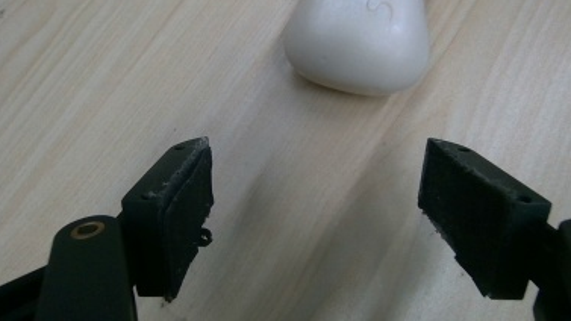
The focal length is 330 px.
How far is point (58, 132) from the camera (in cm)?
13.8
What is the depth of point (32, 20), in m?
0.15
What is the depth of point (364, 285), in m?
0.12
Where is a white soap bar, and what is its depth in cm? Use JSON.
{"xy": [361, 21], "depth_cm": 10.6}
